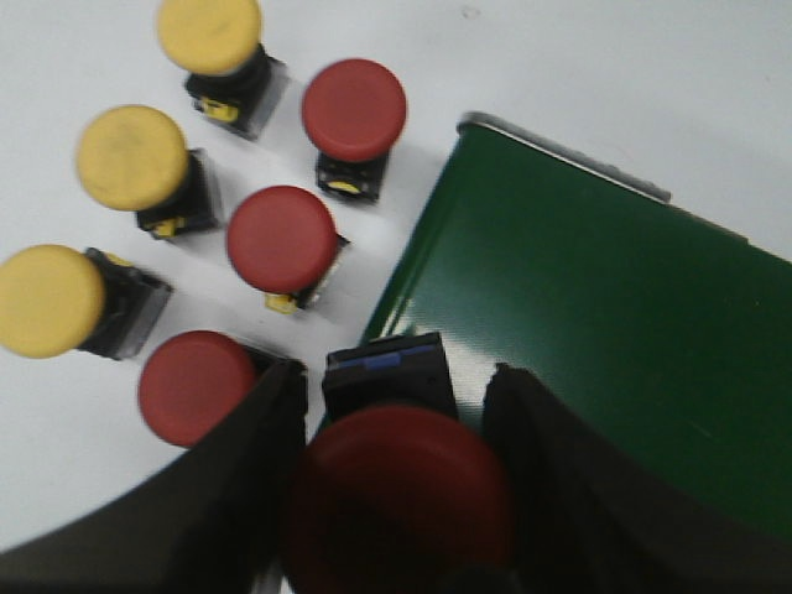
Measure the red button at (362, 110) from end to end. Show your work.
Physical size ≈ 3.7 cm
Endpoints: (302, 110), (406, 110)
Size in the image = 406 - 302 = 104 px
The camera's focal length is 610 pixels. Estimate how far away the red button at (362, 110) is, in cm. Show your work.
Distance = focal length · physical size / size in the image = 610 · 3.7 / 104 = 21.7 cm
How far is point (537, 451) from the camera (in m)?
0.10
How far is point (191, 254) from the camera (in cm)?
28.2
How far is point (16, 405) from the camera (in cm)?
27.1
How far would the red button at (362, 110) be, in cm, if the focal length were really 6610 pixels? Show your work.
Distance = focal length · physical size / size in the image = 6610 · 3.7 / 104 = 235.2 cm
